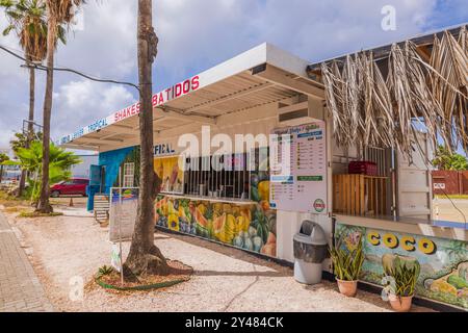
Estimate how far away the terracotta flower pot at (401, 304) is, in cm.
357.8
